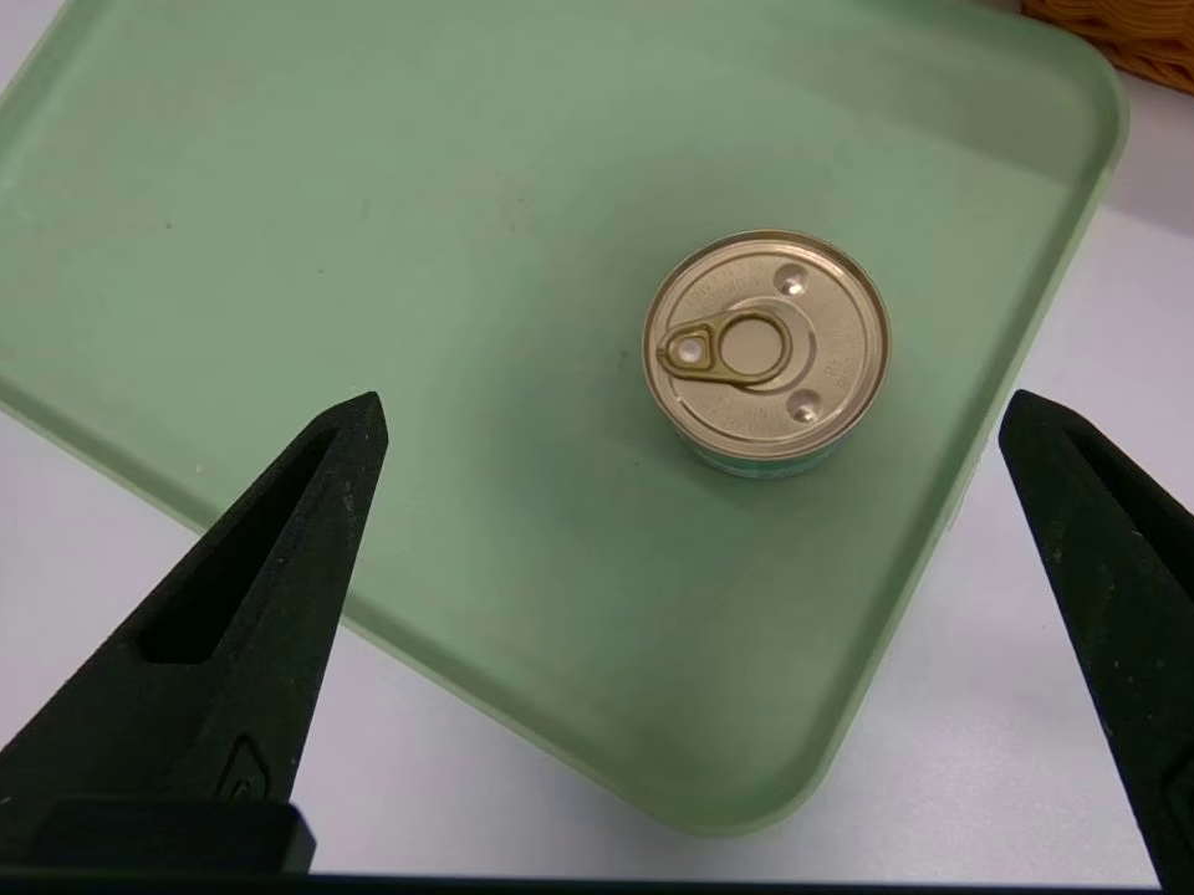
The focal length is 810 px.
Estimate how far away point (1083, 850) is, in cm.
21.1
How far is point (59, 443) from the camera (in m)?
0.284
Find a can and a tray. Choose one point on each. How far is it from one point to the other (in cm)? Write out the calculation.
Can: pixel (766, 333), depth ~ 22.0 cm
Tray: pixel (291, 206), depth ~ 29.4 cm
Difference across the image ~ 17.0 cm
Depth difference = 29.4 - 22.0 = 7.4 cm
Straight-line distance = sqrt(difference across the image**2 + depth difference**2) = sqrt(17.0**2 + 7.4**2) = 18.5 cm
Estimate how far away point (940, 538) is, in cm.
23.5
